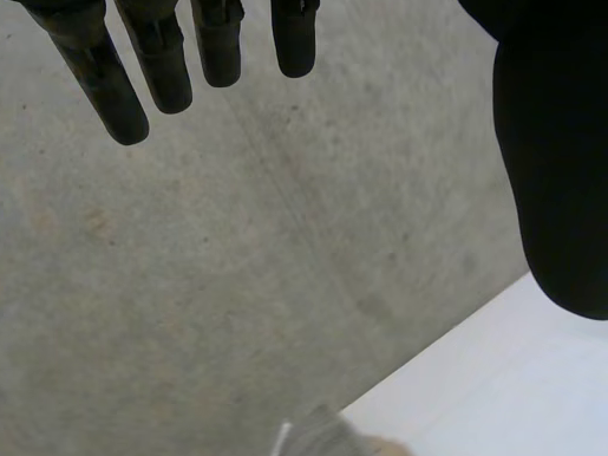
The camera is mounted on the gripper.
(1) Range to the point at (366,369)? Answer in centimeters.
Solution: 69.9
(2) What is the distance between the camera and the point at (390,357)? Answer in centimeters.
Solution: 71.2
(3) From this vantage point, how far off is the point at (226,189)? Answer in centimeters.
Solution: 66.4
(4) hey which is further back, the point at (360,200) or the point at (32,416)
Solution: point at (360,200)
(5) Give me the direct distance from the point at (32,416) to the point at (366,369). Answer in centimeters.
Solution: 45.5
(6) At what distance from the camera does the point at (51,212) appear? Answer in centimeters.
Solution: 60.0
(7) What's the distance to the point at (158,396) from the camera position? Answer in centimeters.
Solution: 61.7
